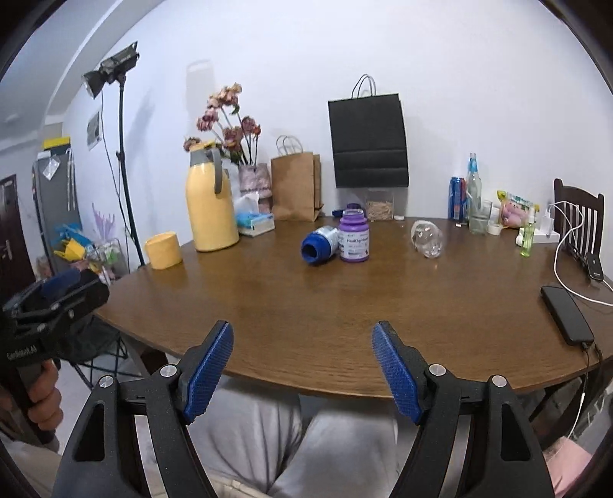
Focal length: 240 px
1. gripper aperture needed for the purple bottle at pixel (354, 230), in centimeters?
That'd be about 6.0cm.
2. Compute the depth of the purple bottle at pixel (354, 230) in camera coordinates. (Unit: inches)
Its depth is about 17.7in.
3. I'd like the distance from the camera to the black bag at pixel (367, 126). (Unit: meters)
I'd estimate 0.662m.
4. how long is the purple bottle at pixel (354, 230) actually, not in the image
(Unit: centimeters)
Roughly 10.9cm.
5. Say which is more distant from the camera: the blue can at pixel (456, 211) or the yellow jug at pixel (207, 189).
The blue can, I'd say.
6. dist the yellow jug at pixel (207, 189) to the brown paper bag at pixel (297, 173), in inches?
It comes to 15.2in.
